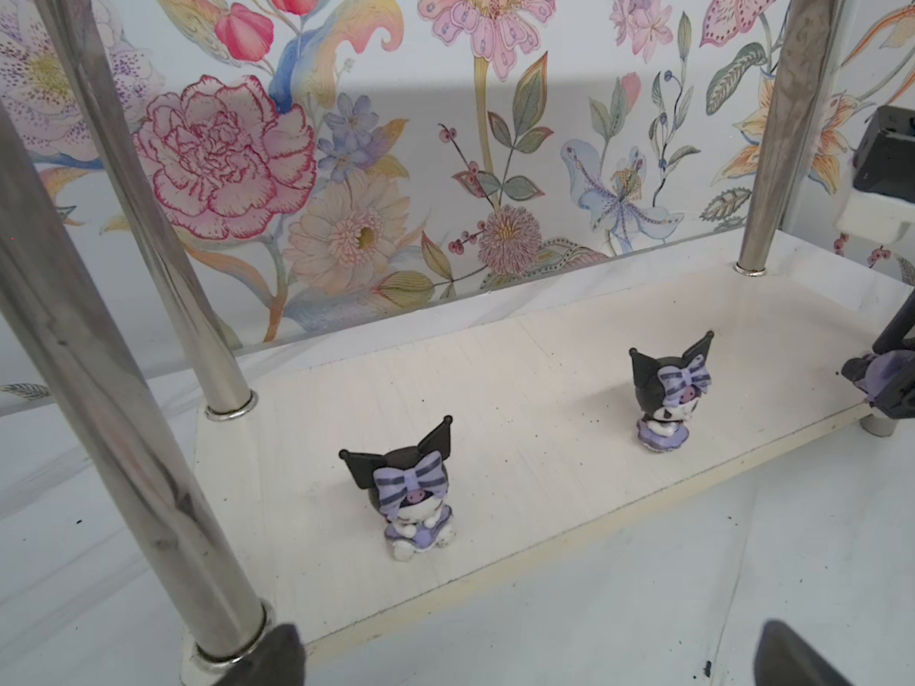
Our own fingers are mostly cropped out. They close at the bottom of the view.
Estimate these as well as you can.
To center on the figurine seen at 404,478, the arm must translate left.
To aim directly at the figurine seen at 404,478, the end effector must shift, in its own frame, down.
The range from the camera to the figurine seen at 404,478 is 0.222 m.
